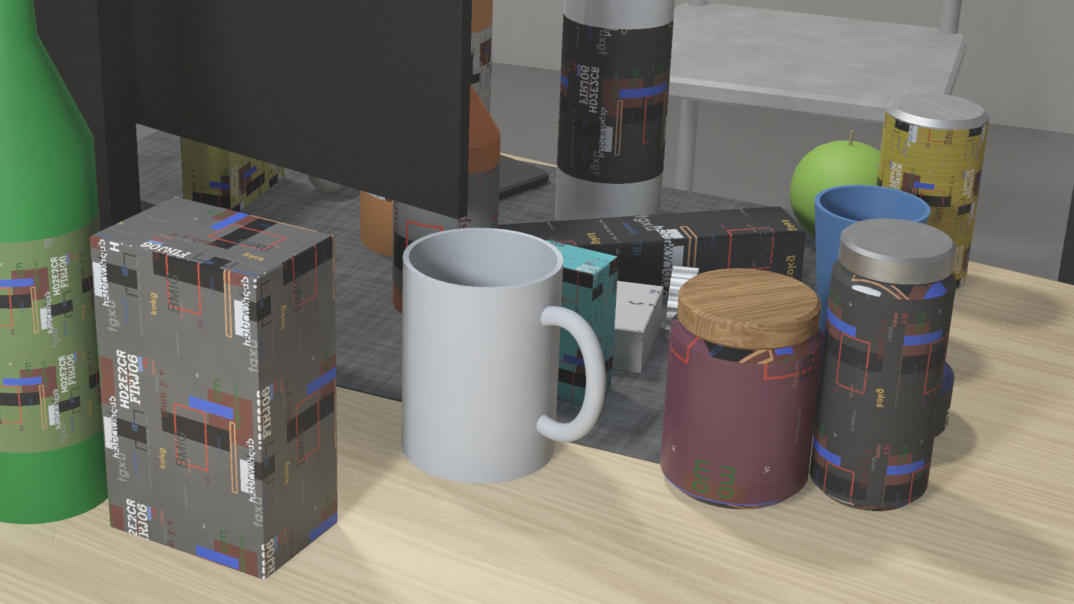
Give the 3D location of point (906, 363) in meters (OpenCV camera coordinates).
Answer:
(0.182, 0.030, 0.883)

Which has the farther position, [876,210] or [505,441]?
[876,210]

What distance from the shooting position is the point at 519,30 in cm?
399.1

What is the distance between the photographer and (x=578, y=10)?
120.4cm

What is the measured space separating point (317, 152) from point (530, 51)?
3.019 meters

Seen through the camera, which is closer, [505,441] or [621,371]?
[505,441]

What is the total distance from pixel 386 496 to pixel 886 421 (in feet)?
0.842

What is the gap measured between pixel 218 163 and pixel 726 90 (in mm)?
1229

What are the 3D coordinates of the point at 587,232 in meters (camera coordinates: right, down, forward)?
(0.032, -0.045, 1.156)

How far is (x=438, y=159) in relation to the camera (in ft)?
3.189

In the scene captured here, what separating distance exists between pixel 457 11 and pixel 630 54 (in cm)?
29.1

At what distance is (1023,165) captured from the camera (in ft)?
11.546

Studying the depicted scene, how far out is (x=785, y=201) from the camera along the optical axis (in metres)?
3.282

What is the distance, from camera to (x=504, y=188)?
4.320ft

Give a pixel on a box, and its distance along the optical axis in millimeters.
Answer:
(218, 382), 813 millimeters

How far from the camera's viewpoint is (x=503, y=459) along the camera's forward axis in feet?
3.054

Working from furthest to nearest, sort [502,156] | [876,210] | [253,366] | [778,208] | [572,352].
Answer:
[502,156], [778,208], [876,210], [572,352], [253,366]

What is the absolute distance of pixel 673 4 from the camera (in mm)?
1216
